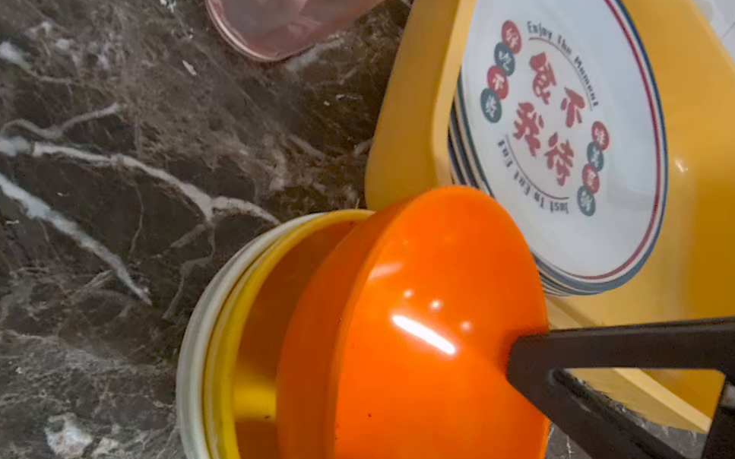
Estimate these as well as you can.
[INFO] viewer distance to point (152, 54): 21.5 cm
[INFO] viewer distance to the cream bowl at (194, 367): 14.5 cm
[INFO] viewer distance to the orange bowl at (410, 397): 18.1 cm
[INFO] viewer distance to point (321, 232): 16.1 cm
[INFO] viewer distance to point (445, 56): 22.1 cm
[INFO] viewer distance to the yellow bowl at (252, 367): 13.5 cm
